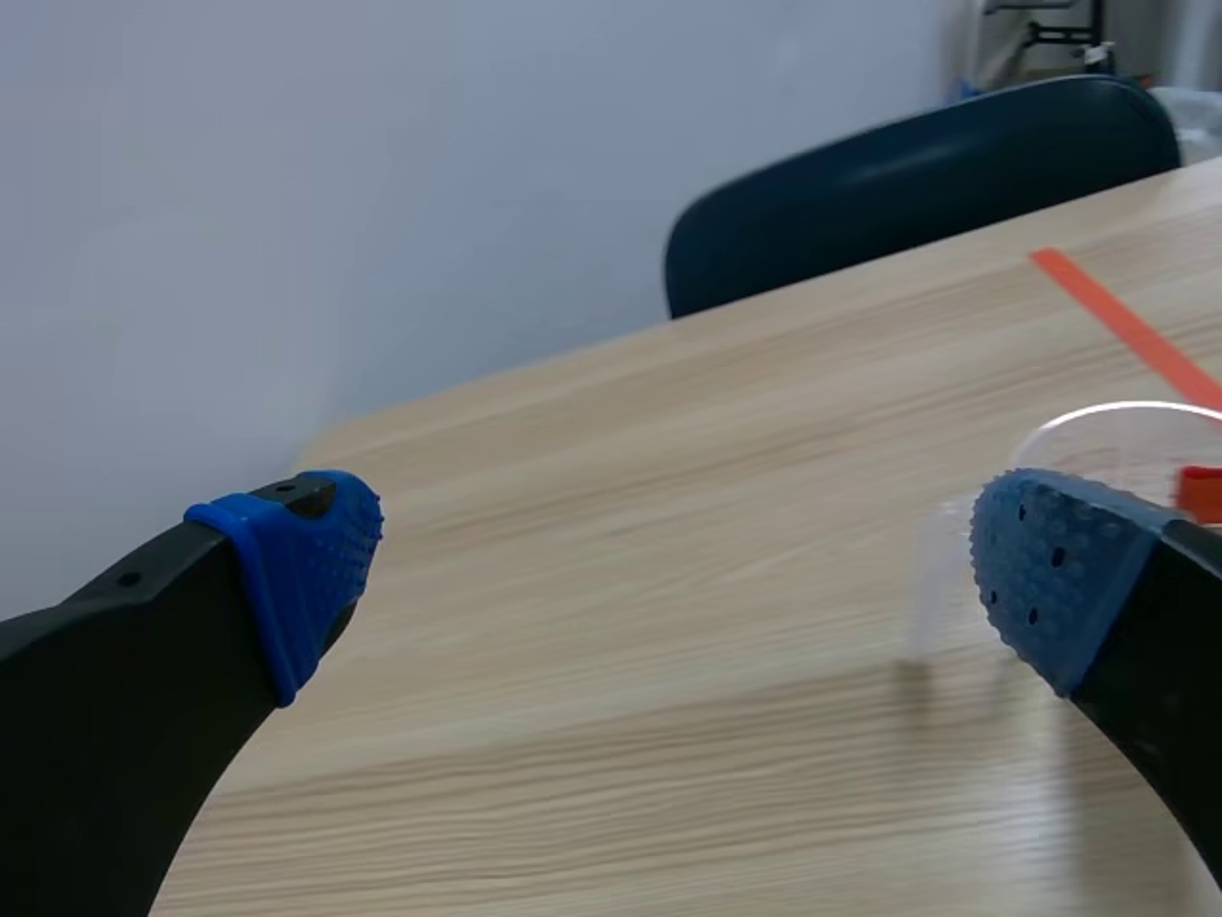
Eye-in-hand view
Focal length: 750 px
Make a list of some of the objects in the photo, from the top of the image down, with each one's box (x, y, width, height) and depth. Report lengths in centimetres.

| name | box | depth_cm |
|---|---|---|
| dark blue chair | [664, 75, 516, 244] | 65.4 |
| red tape strip | [1029, 248, 193, 163] | 43.8 |
| clear plastic cup | [907, 401, 315, 260] | 31.3 |

